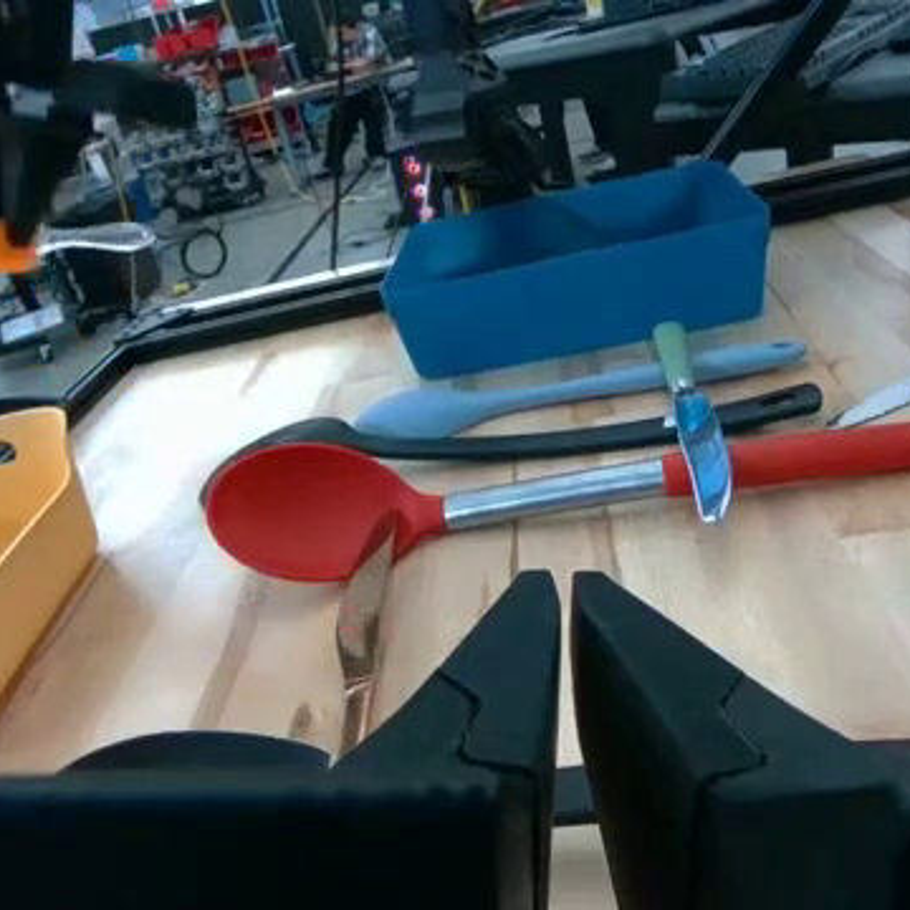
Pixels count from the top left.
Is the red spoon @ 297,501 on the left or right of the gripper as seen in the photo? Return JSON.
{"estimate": "left"}

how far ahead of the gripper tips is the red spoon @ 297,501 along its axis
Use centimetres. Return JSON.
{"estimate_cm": 25.6}

